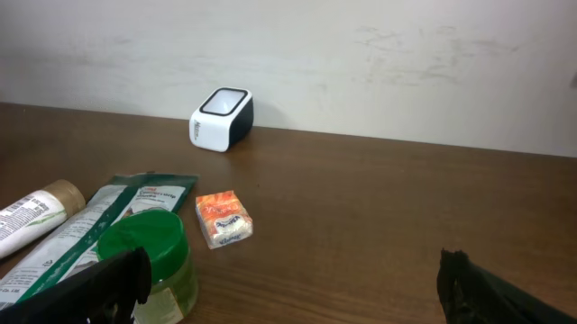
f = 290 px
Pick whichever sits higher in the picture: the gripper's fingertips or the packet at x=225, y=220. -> the packet at x=225, y=220
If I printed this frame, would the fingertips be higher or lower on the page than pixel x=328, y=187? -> lower
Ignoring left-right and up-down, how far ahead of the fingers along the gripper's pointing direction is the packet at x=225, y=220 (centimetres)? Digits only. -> 20.7
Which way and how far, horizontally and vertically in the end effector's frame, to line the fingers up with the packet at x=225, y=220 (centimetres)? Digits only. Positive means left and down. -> [7.1, 13.1]
